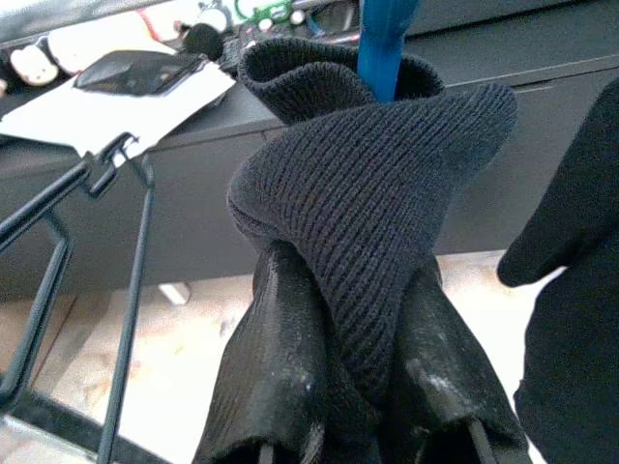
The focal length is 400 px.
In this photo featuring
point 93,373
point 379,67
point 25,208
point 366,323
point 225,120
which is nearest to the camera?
point 366,323

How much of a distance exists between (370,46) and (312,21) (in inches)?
27.41

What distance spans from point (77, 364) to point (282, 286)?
1.14 m

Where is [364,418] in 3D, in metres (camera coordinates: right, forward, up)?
(0.008, 0.060, -0.029)

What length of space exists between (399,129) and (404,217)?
0.01m

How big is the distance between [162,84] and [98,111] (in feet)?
0.36

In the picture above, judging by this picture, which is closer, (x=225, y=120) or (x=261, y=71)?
(x=261, y=71)

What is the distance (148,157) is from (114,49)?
36.5 centimetres

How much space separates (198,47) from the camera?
64.5 cm

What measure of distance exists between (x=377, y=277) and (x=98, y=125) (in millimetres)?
620

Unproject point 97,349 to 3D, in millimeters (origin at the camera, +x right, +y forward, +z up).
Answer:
(-561, 997, -308)

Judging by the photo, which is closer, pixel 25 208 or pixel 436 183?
pixel 436 183

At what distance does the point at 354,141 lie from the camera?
65mm

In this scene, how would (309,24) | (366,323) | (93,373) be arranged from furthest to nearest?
(93,373) → (309,24) → (366,323)

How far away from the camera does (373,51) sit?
0.08m

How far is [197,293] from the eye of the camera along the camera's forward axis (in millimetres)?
1047

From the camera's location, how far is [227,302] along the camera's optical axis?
3.309 feet

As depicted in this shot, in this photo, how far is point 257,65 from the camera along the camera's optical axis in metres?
0.09

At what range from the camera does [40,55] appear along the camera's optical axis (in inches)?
29.94

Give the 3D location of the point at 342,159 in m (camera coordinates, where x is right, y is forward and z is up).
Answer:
(0.005, 0.065, 0.012)

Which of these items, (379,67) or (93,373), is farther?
(93,373)

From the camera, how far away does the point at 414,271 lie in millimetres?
66

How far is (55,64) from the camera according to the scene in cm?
79.1
